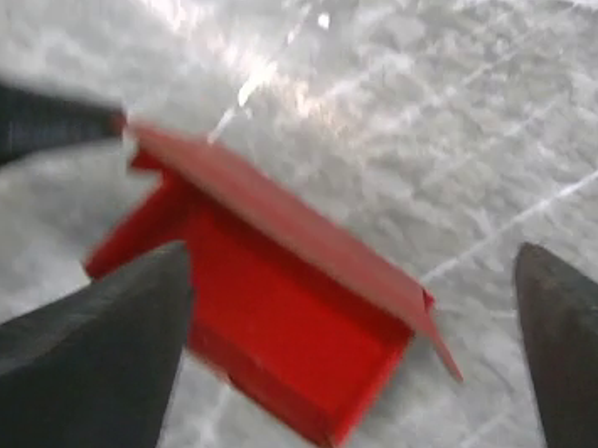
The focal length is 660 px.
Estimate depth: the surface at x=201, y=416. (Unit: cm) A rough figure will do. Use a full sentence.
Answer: In camera coordinates, the surface at x=201, y=416 has a depth of 34 centimeters.
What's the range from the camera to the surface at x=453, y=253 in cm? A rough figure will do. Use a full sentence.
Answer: Relative to the camera, the surface at x=453, y=253 sits at a depth of 33 centimeters.
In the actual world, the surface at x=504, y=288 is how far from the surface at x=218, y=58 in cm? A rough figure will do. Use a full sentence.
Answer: The real-world distance between the surface at x=504, y=288 and the surface at x=218, y=58 is approximately 19 centimeters.
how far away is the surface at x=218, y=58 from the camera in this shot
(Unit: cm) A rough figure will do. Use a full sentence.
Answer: The camera sees the surface at x=218, y=58 at a depth of 34 centimeters.
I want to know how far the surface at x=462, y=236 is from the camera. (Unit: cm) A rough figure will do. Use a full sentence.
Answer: In this image, the depth of the surface at x=462, y=236 is roughly 32 centimeters.
